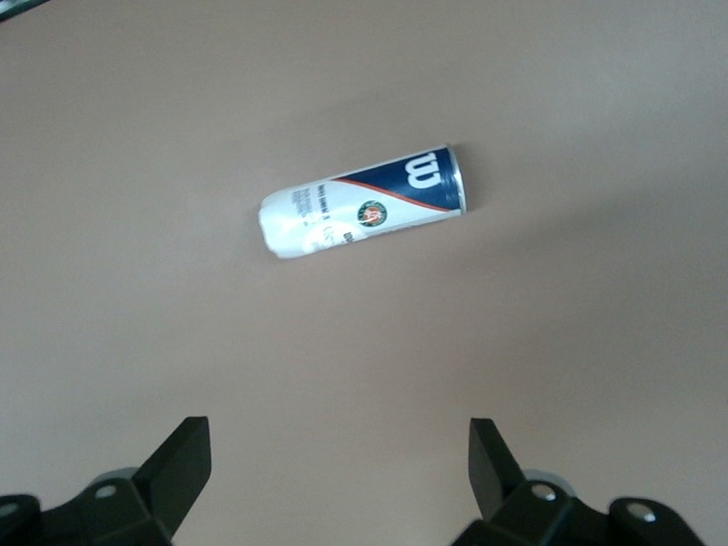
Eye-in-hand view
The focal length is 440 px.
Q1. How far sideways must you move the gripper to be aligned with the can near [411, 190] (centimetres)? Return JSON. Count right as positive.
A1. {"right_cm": 5.3}

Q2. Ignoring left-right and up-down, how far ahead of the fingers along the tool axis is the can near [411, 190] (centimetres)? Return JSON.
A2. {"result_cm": 28.0}

